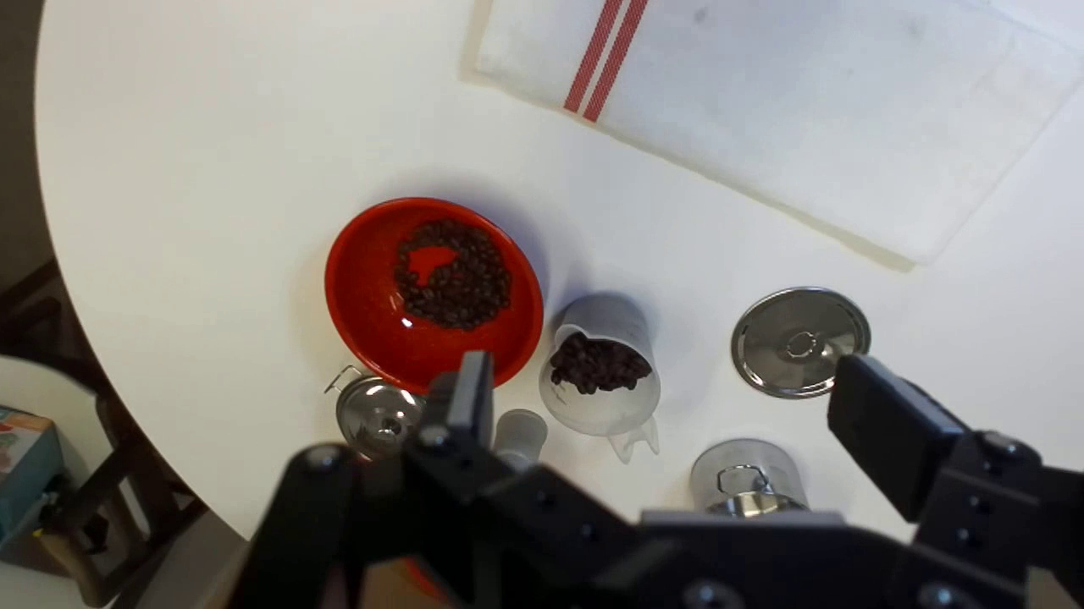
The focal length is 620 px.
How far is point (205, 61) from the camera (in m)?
0.455
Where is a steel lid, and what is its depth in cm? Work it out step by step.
Pixel: (803, 326)
Edge pixels: (753, 386), (841, 296)
Size in pixels = sqrt((841 - 753)^2 + (386 - 296)^2) = 126 px
True size: about 9.6 cm
Distance = focal length * true size / size in pixels = 620 * 9.6 / 126 = 47.2 cm
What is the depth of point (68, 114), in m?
0.494
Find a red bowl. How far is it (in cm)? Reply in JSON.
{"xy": [400, 343], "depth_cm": 49.9}
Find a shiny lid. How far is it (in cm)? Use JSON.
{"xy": [378, 408], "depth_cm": 52.1}
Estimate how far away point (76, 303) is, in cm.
57.7
